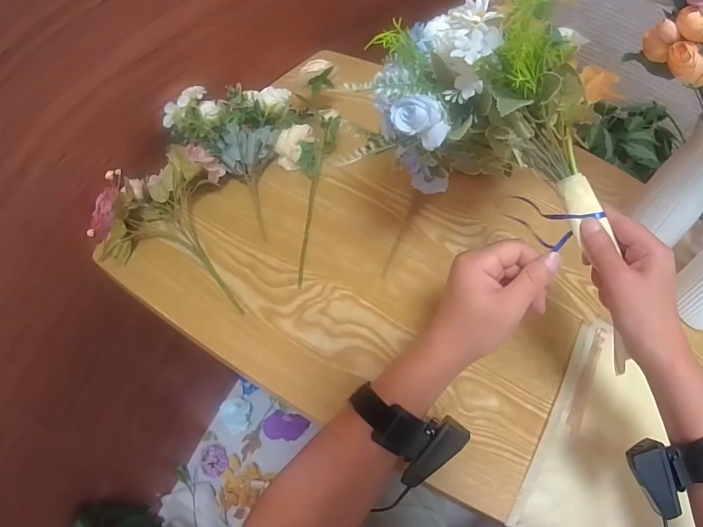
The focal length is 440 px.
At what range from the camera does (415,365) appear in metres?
0.342

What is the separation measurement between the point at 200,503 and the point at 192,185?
0.862 meters

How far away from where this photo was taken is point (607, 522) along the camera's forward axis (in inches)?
13.88

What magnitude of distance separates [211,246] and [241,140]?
16.3 centimetres

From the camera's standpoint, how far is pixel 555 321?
49.5 cm

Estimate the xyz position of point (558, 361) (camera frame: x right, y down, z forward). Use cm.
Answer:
(24.3, 11.3, 47.2)

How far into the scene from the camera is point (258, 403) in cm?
117.2

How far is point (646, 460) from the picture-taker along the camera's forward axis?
25.7 centimetres

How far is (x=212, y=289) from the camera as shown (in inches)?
21.95

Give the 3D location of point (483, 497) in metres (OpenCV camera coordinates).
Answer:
(0.130, 0.240, 0.394)

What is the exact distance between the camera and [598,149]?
117.4 centimetres

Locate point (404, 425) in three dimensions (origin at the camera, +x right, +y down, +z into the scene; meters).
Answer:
(0.040, 0.128, 0.332)

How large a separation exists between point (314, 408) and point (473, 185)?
1.279ft

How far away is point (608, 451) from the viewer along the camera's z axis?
0.394 metres

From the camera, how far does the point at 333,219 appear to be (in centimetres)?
60.2

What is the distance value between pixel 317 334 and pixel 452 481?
22.3 cm
